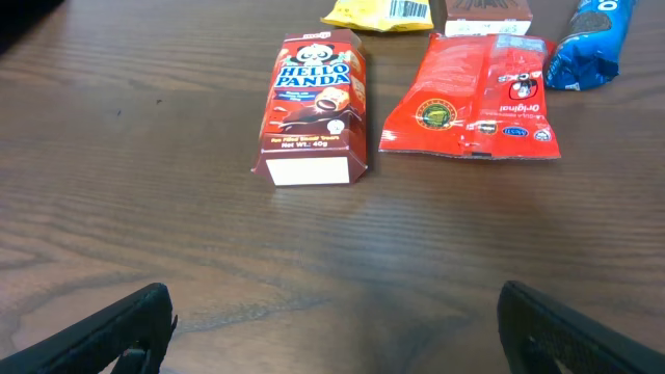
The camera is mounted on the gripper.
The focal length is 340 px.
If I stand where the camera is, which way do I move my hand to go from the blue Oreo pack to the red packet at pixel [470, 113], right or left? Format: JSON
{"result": "left"}
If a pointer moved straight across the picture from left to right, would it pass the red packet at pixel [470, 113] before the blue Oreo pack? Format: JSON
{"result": "yes"}
